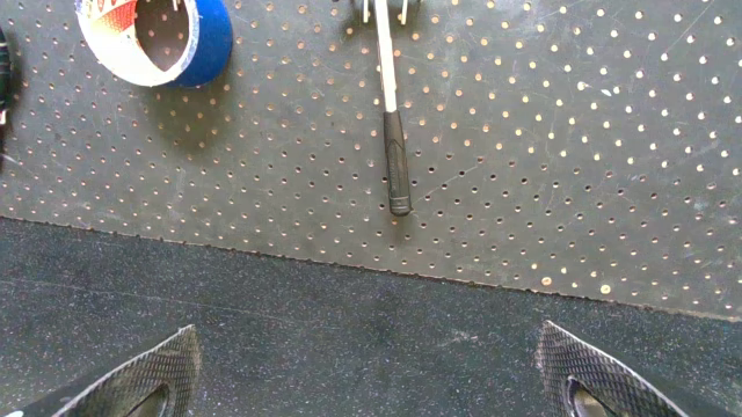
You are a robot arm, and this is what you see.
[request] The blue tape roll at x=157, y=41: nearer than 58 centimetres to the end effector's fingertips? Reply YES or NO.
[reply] YES.
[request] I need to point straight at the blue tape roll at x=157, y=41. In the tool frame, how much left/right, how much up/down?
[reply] 18.4 centimetres to the left, 5.0 centimetres up.
